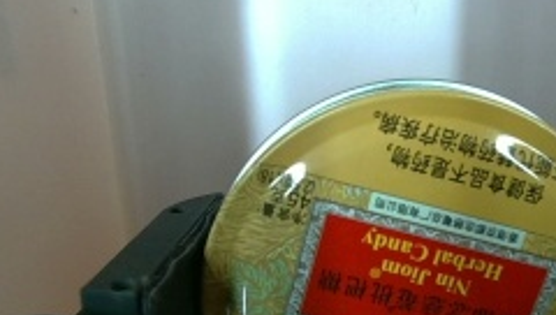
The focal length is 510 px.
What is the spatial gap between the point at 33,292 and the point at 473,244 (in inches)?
5.58

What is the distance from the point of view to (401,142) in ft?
0.205

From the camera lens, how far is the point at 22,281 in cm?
16.1

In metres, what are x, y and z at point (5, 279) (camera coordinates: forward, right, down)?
(0.162, -0.080, 0.037)

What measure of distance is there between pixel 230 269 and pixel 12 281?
0.387ft

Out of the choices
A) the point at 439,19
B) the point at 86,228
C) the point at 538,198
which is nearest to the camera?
the point at 538,198

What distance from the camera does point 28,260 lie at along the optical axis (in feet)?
0.522

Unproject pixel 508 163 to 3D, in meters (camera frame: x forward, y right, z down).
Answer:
(0.061, 0.029, 0.001)

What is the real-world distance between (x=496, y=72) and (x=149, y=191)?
0.333 ft

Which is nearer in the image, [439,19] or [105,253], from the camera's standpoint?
[439,19]

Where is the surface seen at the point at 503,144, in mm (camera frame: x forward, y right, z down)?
(60, 28, -2)

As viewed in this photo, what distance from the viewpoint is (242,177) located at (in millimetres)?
68

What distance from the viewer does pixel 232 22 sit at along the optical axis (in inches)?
5.43

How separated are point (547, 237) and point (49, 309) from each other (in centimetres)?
14.8

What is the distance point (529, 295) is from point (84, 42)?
127 mm

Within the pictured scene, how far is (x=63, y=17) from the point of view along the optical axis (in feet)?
0.473

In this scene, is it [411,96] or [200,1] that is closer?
[411,96]

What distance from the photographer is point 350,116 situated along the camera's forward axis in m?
0.063

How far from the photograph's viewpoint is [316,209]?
0.066 metres

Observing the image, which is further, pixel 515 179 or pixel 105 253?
pixel 105 253

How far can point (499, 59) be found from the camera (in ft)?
0.421

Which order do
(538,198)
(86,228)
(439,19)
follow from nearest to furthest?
(538,198) < (439,19) < (86,228)

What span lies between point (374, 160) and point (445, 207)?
0.037ft
